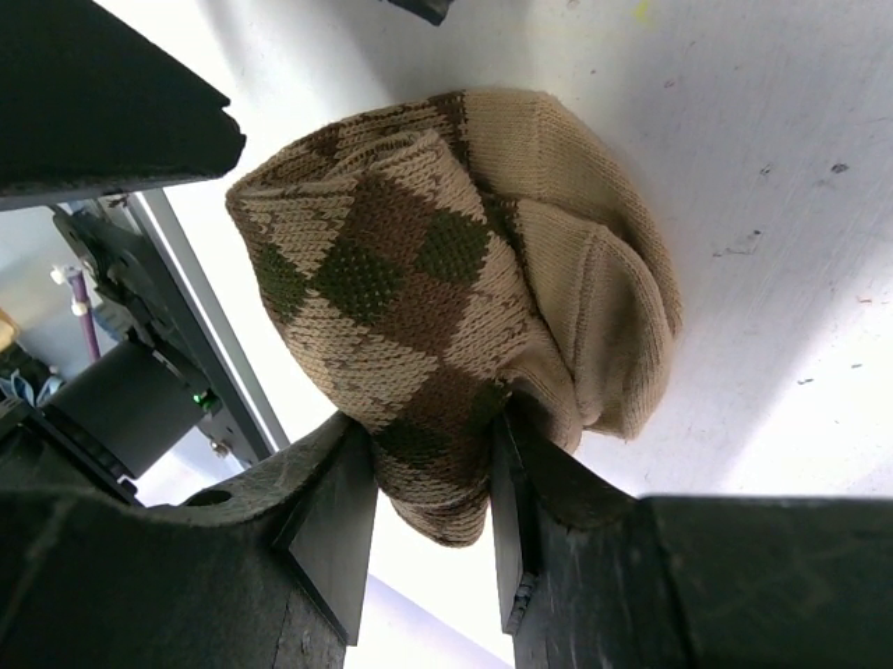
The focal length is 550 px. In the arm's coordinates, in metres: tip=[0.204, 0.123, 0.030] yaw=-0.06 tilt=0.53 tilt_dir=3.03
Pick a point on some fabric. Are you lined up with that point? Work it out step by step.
Fabric: at (456, 254)
Spot straight below the gripper: (480, 344)
Error right in the image ≈ 0.011 m, ignoring height (the point only appears left of the landing spot because of the viewpoint)
Error up in the image ≈ 0.062 m
Image right, in the arm's axes = (cos(yaw), sin(yaw)) = (cos(-0.06), sin(-0.06)) = (0.998, -0.060)
Image up, in the arm's axes = (-sin(yaw), cos(yaw)) = (0.060, 0.998)
Move = error right · image right + error up · image up = 0.011 · (0.998, -0.060) + 0.062 · (0.060, 0.998) = (0.015, 0.061) m
Goal = tip + move = (0.204, 0.123) + (0.015, 0.061) = (0.219, 0.184) m
Distance to move = √(0.015² + 0.061²) = 0.063 m
Lined up (within 0.02 m)? 0.063 ≥ 0.02, so no
